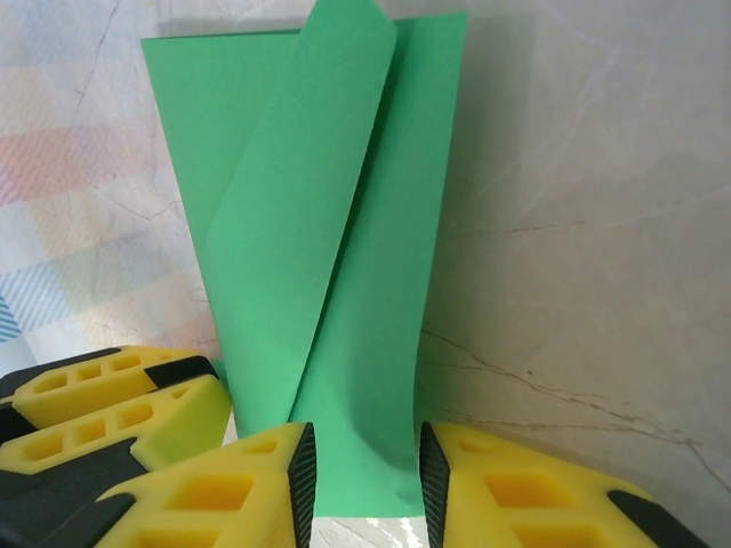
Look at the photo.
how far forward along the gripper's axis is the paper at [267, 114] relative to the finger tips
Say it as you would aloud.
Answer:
Two centimetres.
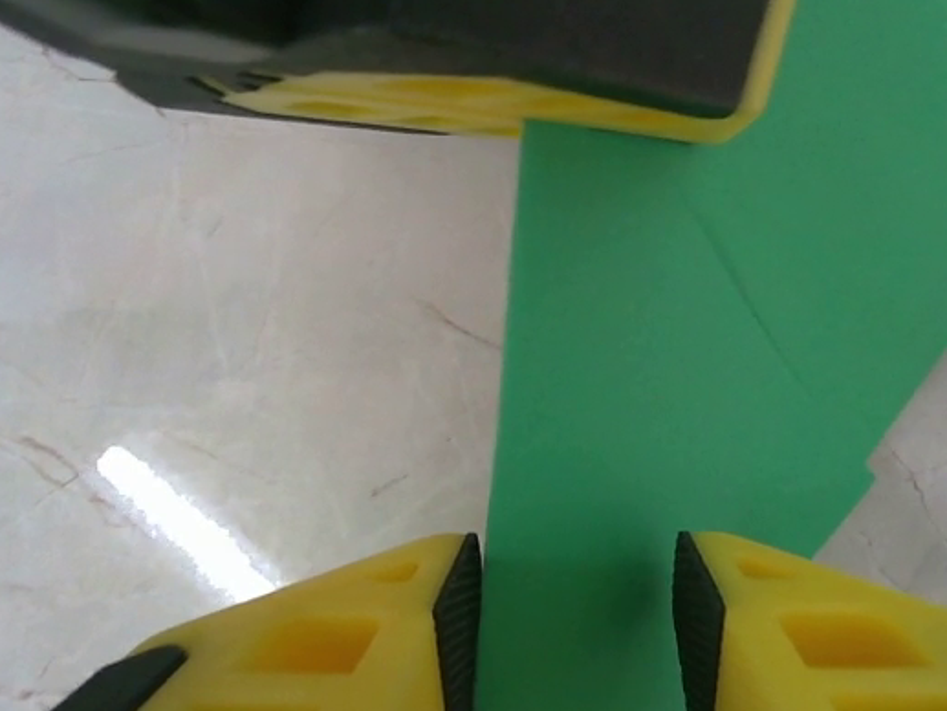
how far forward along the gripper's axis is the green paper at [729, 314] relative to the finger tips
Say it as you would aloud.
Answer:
Four centimetres.
